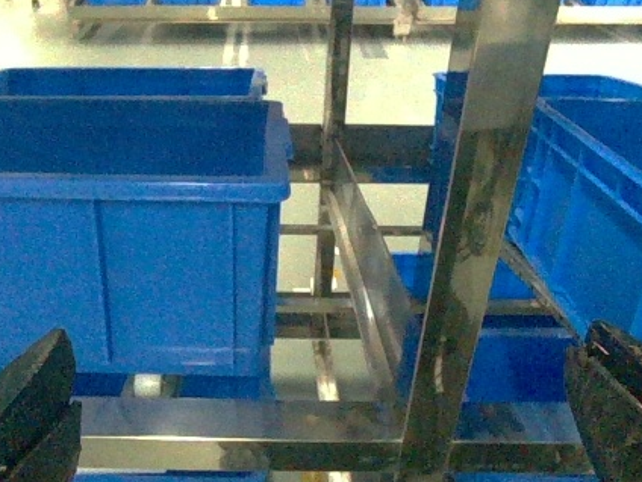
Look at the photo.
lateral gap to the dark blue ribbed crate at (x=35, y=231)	18.3cm to the left
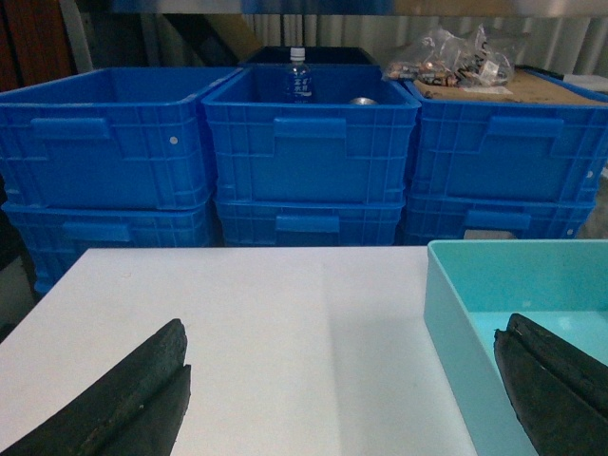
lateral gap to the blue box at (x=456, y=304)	12.1cm to the right
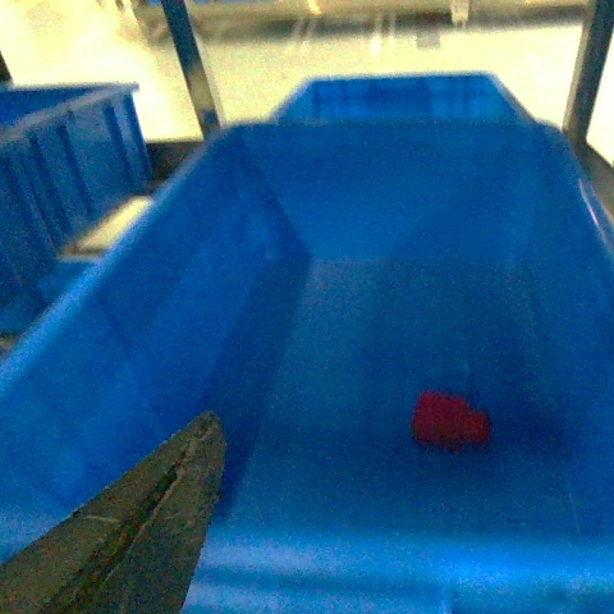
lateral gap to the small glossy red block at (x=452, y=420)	4.1cm to the right
